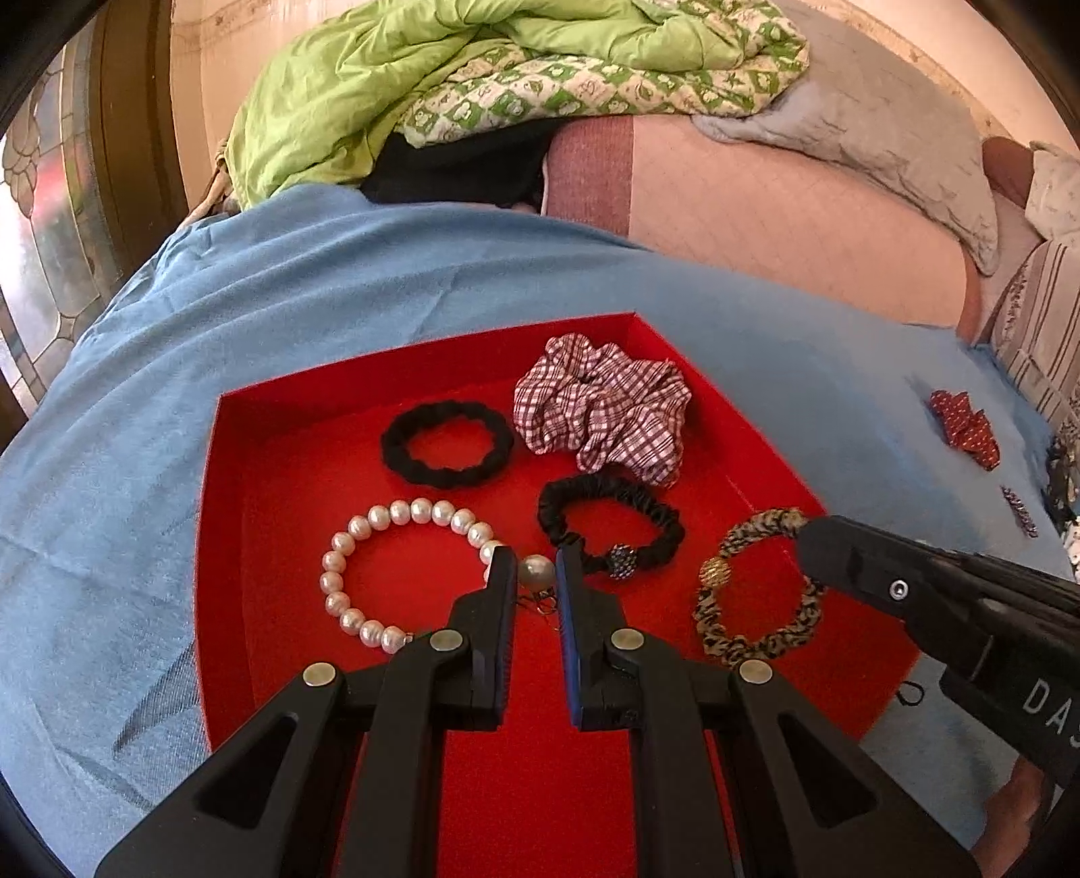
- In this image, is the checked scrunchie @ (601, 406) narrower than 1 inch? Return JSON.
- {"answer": false}
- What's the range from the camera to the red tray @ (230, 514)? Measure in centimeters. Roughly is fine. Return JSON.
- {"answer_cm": 14}
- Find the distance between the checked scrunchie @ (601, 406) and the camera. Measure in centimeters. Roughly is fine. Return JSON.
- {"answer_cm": 17}
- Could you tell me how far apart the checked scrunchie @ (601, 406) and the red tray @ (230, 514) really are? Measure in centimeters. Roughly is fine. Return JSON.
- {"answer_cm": 17}
